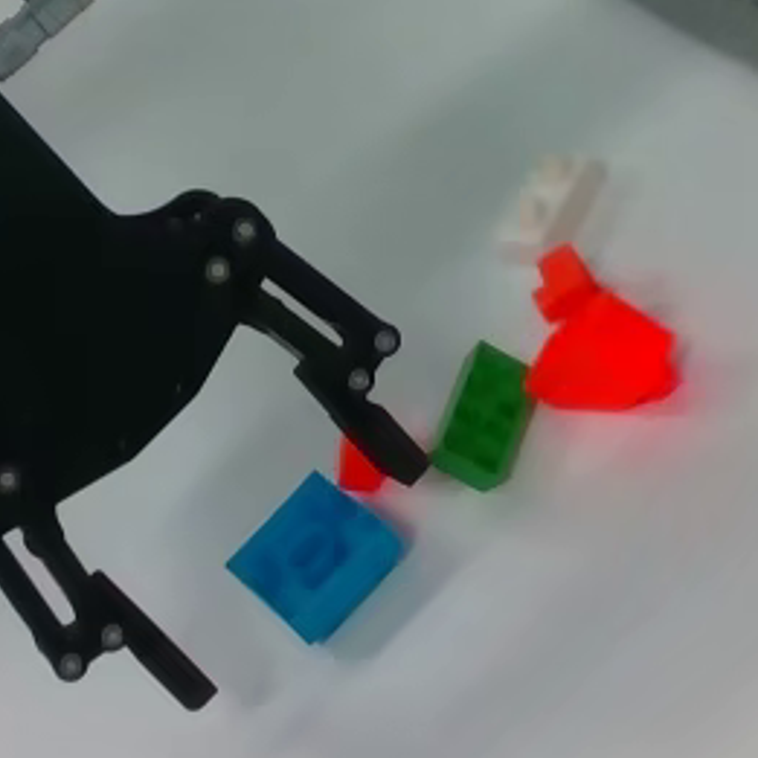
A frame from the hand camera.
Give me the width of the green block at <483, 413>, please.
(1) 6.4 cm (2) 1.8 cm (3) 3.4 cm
2
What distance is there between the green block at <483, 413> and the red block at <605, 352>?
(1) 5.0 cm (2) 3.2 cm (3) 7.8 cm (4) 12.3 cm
2
